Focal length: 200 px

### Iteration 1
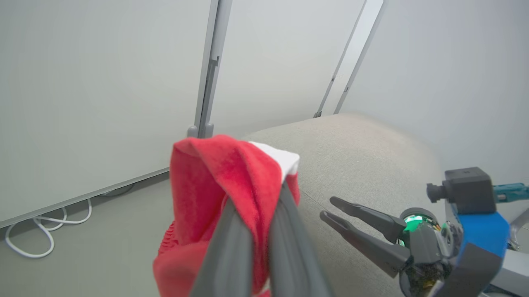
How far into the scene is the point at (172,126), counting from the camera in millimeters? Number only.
692
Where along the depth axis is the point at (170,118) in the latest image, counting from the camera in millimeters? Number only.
673
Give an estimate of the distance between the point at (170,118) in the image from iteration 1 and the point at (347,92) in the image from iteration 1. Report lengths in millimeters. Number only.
1160

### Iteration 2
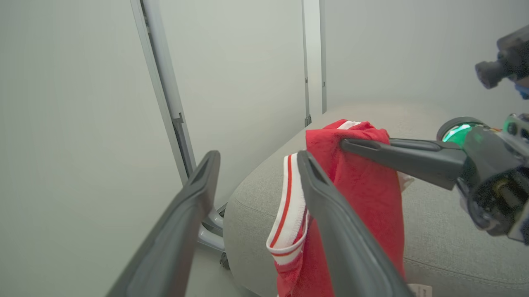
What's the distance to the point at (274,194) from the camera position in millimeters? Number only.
427
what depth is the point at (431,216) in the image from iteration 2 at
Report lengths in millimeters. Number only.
303
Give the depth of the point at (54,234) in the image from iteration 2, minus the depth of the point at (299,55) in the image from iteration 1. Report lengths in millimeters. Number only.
-649
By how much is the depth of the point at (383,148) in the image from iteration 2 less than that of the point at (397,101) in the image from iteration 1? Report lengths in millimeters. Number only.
1029
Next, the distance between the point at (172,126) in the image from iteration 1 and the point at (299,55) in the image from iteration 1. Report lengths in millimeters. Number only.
731
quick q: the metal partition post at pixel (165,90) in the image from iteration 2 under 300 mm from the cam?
No.
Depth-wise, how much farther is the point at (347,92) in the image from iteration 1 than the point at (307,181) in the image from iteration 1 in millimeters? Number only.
928
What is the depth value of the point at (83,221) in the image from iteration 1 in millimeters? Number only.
573
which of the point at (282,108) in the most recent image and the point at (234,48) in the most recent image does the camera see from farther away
point at (282,108) in the most recent image
